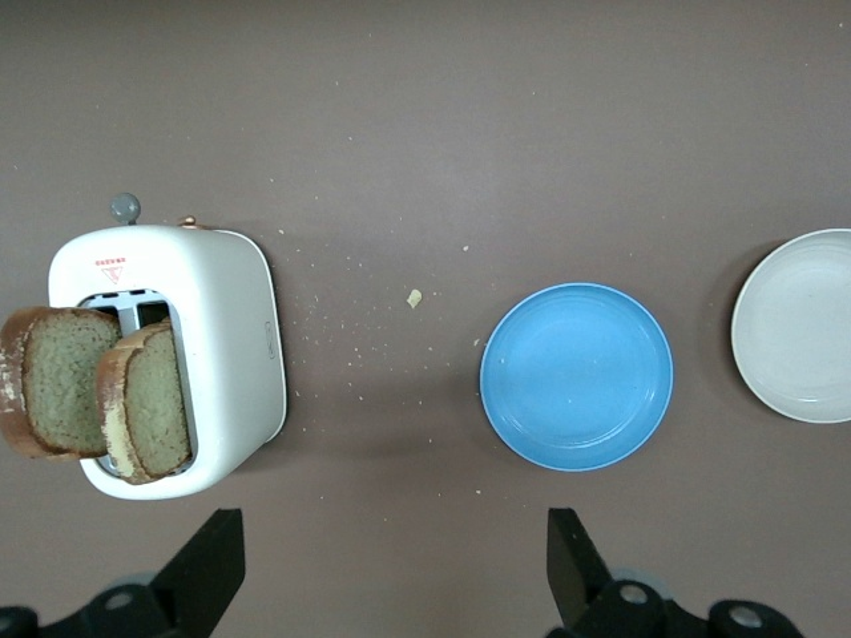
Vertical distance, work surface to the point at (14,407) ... 25 cm.
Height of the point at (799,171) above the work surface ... 0 cm.
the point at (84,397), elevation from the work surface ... 20 cm.
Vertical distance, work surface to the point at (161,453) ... 20 cm.
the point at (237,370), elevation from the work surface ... 12 cm.
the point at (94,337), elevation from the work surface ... 18 cm.
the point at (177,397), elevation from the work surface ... 16 cm.
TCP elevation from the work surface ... 39 cm.
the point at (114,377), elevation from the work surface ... 23 cm.
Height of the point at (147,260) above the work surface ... 16 cm.
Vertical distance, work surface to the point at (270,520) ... 0 cm.
